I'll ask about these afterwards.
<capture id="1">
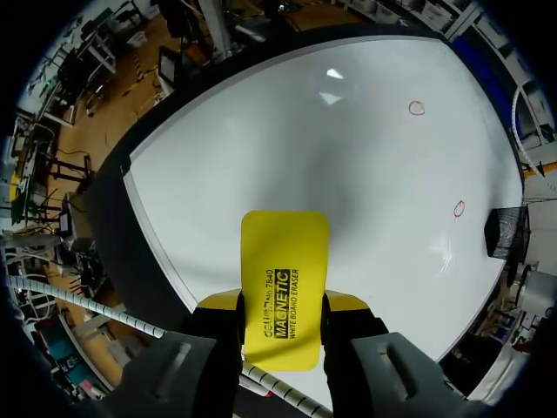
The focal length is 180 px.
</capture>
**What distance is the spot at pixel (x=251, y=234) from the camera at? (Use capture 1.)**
Around 9.1 centimeters.

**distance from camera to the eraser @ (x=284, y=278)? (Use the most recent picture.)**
8.8 centimeters, roughly.

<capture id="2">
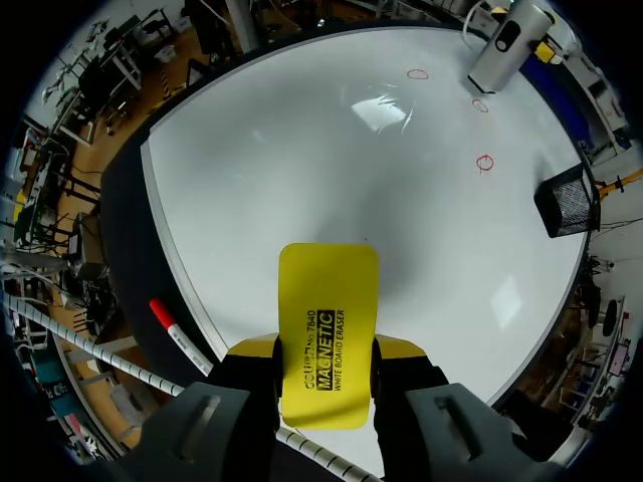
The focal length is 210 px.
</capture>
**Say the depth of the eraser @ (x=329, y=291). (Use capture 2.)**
9.4 centimeters or so.

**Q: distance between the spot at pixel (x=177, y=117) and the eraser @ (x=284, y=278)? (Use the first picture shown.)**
They're about 21.7 centimeters apart.

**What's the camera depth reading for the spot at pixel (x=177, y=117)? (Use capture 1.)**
It's 17.7 centimeters away.

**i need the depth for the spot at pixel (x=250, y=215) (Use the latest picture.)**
Somewhere near 18.2 centimeters.

